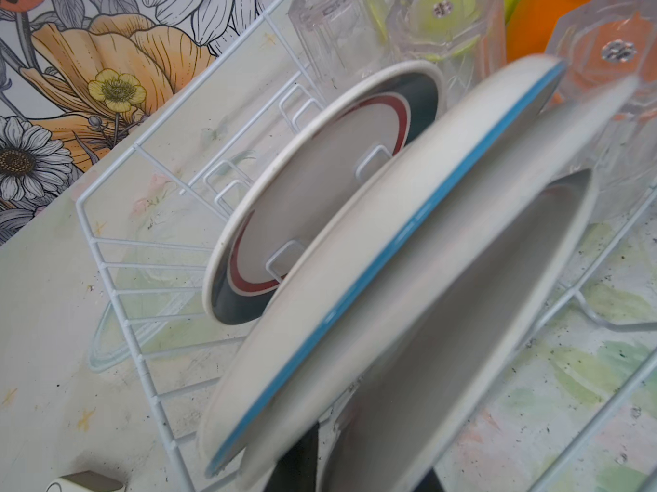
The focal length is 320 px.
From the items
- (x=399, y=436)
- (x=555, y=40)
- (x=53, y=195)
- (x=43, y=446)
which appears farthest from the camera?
(x=53, y=195)

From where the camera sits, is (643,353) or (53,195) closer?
(643,353)

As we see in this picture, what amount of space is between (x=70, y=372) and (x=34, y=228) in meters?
0.259

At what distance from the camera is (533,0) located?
0.207 m

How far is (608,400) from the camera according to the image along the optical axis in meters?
0.176

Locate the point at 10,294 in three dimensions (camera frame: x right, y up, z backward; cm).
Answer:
(-43.0, -6.3, -47.9)

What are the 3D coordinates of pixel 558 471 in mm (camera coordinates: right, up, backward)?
(133, -122, -178)

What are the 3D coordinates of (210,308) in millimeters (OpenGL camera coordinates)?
(-52, -26, -151)

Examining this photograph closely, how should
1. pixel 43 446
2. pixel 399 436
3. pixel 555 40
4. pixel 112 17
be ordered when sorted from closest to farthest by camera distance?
pixel 399 436 → pixel 555 40 → pixel 43 446 → pixel 112 17

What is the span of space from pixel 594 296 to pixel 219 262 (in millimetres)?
228

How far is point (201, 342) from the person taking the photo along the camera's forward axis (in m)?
0.317

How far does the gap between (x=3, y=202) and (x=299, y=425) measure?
0.658 m

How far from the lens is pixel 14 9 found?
38.5cm

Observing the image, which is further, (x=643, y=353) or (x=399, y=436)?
(x=643, y=353)

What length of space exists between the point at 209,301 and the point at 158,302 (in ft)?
0.813

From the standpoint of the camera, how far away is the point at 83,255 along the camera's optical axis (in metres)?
0.444

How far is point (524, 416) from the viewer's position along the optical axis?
19.4 centimetres

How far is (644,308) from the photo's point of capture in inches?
7.33

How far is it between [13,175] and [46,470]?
379 millimetres

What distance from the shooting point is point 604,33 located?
13.6 centimetres

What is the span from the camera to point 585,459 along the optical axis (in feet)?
0.578

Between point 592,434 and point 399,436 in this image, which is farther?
point 592,434

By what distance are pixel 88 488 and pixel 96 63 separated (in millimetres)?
454
